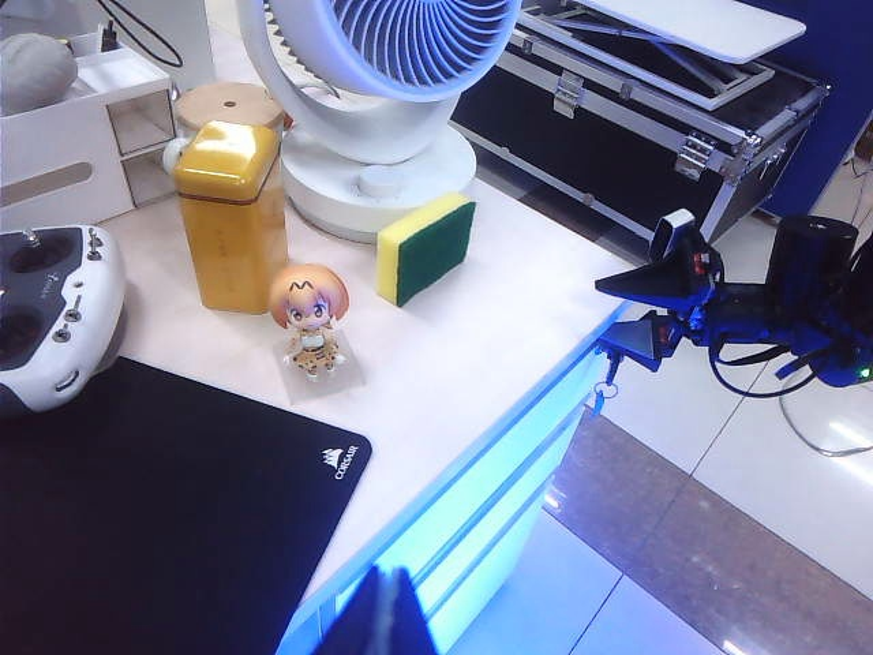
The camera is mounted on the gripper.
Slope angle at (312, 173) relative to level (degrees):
10
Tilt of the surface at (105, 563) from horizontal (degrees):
0
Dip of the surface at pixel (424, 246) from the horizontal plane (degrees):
87
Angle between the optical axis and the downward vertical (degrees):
45
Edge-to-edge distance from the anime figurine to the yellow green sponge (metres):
0.079
